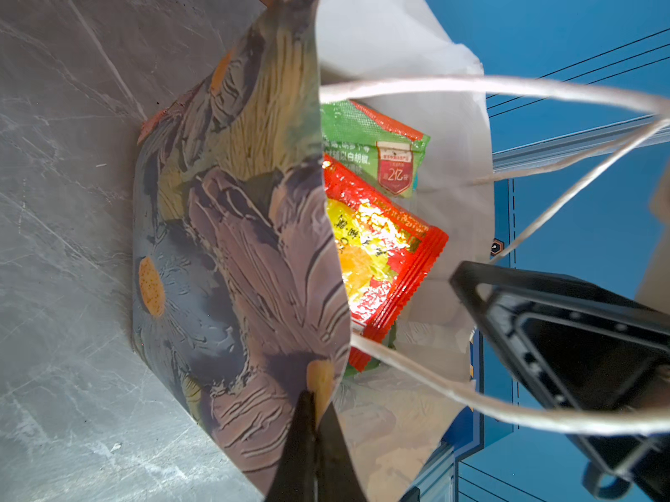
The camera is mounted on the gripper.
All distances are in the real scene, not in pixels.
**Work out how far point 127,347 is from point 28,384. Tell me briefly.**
Straight line: 66 millimeters.

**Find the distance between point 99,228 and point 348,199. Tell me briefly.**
Somewhere around 231 millimeters.

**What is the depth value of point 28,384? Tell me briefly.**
That's 205 millimeters.

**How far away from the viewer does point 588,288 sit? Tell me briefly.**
Maybe 157 millimeters.

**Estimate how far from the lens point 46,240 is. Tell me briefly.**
I'd say 214 millimeters.

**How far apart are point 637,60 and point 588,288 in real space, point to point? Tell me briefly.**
Approximately 565 millimeters.

